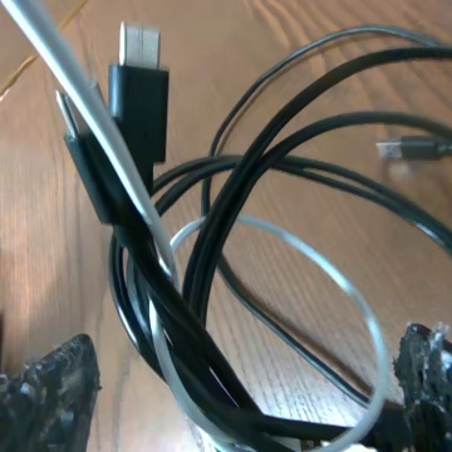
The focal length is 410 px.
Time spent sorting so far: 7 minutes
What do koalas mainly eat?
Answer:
Eucalyptus leaves
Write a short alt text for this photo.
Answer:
A tangle of black and pale cables with metal-tipped plugs lies on a wood-grain surface.
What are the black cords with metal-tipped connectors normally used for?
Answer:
Charging devices or transferring data
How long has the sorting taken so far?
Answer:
The sorting has taken 7 minutes so far.
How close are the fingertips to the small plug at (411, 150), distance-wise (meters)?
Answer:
0.180 m.
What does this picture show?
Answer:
It shows a close-up of looped cables and their connectors on a brown wood-grain surface, with dark gripper fingers at the lower edges.
